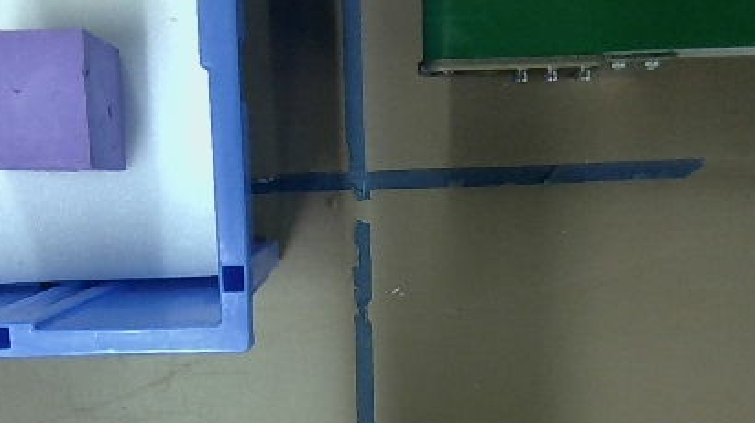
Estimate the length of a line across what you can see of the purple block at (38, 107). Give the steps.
Real span ≈ 5.9 cm
Edges: (38, 30), (38, 169)
Span in the image = 169 − 30 = 139 px
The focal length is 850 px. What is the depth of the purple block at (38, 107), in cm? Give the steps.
Distance = focal length × real span / span in the image = 850 × 5.9 / 139 = 36.1 cm
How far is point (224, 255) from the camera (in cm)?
32.7
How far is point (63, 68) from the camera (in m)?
0.36
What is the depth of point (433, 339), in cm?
47.0
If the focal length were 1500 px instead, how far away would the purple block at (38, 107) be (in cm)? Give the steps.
Distance = focal length × real span / span in the image = 1500 × 5.9 / 139 = 63.7 cm
